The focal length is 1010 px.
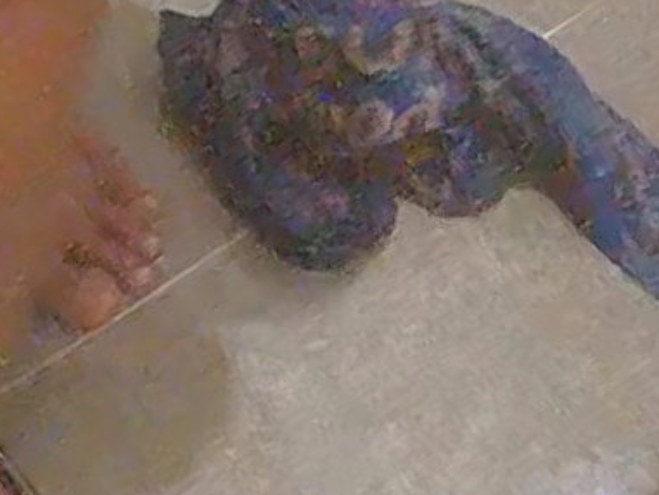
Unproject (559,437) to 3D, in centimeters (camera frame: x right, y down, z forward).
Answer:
(11.9, 9.9, 52.5)

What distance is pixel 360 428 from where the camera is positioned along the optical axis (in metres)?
0.515

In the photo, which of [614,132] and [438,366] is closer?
[438,366]

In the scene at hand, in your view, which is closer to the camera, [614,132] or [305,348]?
[305,348]

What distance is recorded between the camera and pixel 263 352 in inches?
20.85

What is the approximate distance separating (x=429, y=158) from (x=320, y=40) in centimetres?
8.8

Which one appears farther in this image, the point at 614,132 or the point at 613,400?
the point at 614,132

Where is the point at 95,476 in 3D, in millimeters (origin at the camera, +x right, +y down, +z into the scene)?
(-112, 110, 471)

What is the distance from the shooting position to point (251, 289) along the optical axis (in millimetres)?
547

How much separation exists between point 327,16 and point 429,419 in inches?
8.89

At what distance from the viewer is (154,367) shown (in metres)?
0.509

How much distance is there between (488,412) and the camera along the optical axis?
52.9cm

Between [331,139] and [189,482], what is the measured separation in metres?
0.203

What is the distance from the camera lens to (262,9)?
57.7 cm

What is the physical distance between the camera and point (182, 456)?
488mm

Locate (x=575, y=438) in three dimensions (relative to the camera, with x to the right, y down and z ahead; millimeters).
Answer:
(127, 100, 525)

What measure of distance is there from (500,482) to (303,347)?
0.404 feet

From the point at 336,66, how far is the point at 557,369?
0.203 meters

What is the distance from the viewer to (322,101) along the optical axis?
564 millimetres

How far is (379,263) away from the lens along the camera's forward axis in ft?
1.863

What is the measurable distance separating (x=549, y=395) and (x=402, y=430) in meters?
0.082
